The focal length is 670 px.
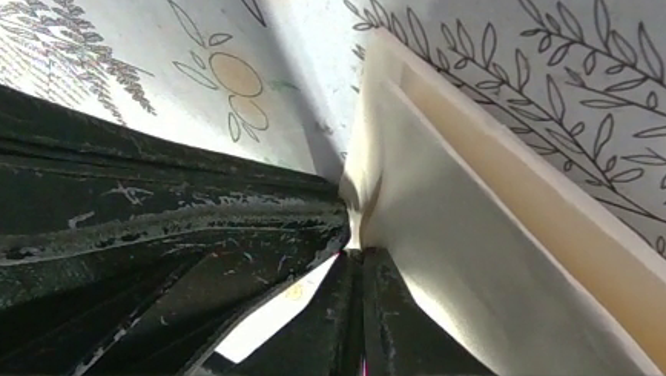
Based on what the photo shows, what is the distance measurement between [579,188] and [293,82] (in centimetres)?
5.3

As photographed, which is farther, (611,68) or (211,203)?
(211,203)

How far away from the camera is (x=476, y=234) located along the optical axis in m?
0.112

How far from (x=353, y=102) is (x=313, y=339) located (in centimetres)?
4.3

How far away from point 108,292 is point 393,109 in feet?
0.181

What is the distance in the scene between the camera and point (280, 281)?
13.5 centimetres

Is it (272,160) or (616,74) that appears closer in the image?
(616,74)

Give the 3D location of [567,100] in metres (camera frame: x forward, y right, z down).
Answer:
(0.088, 0.032, -0.012)

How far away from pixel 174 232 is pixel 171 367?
35 mm

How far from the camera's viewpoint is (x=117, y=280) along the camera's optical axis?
110 mm

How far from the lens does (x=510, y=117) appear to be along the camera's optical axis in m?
0.097

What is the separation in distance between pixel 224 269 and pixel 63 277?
0.029 metres

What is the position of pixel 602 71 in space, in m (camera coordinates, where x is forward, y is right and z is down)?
(0.082, 0.034, -0.015)

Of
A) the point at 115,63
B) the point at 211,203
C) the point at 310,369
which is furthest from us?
the point at 115,63

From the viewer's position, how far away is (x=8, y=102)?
0.323 feet

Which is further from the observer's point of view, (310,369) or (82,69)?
(82,69)

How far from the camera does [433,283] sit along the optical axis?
130 mm

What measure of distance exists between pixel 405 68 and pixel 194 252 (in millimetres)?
48

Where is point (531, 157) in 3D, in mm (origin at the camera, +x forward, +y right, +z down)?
(98, 30, -5)

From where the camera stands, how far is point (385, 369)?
8.0cm

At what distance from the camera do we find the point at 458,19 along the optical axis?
89 mm

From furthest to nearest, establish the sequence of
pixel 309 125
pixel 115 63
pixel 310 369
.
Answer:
pixel 115 63 > pixel 309 125 > pixel 310 369

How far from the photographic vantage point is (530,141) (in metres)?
0.098
